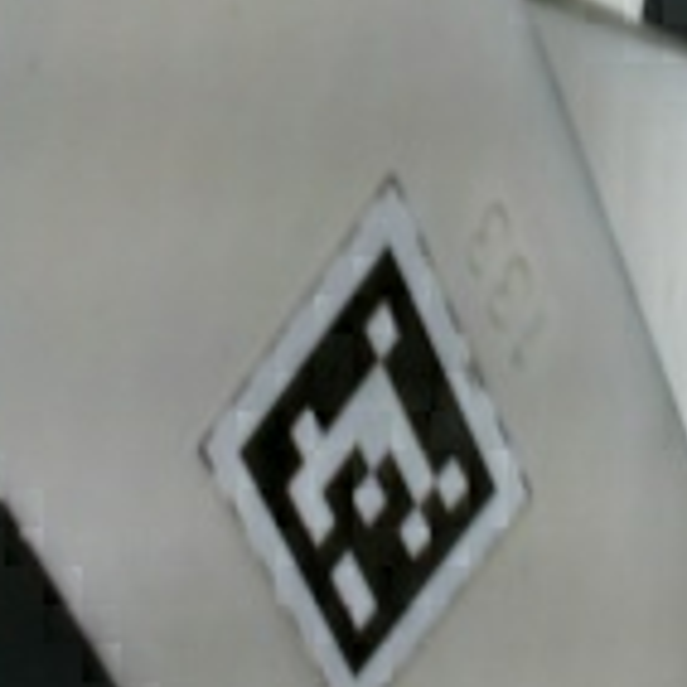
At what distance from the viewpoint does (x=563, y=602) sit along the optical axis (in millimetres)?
84

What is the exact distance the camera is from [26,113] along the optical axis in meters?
0.073

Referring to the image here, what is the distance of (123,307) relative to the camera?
0.076 metres

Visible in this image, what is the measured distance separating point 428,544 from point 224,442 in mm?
22

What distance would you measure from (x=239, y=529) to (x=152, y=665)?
13 mm

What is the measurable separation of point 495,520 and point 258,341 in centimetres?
2.8

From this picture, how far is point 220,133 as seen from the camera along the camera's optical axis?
0.074 meters

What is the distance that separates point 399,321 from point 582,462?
0.023 meters

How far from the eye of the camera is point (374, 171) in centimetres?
7.5

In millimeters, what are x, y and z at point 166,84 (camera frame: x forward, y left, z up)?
(73, 16, 13)

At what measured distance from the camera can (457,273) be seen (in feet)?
0.254

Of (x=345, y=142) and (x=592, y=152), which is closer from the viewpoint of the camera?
(x=345, y=142)

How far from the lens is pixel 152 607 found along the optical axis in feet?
0.266

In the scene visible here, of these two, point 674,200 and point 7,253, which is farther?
point 674,200

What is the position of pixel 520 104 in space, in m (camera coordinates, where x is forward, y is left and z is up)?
(0.075, -0.017, 0.013)

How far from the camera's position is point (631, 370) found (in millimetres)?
80

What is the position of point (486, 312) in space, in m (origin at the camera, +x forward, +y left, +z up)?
(0.078, -0.015, 0.002)

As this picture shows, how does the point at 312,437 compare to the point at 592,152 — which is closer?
the point at 312,437

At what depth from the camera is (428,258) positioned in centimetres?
7.7

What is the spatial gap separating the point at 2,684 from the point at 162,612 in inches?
8.60
